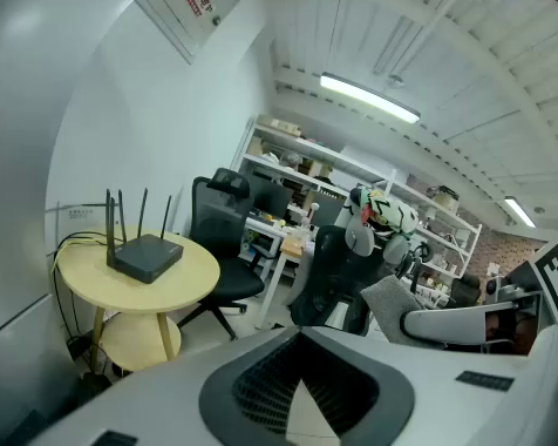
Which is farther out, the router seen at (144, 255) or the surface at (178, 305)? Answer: The router seen at (144, 255)
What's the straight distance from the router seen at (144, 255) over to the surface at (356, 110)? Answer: 11.1 feet
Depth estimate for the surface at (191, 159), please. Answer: 4.1 feet
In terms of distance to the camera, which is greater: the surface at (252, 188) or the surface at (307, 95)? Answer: The surface at (307, 95)
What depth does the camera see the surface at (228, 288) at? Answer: 3.5 feet
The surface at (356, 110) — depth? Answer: 8.5 feet
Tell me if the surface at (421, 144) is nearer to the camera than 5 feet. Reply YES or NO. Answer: NO
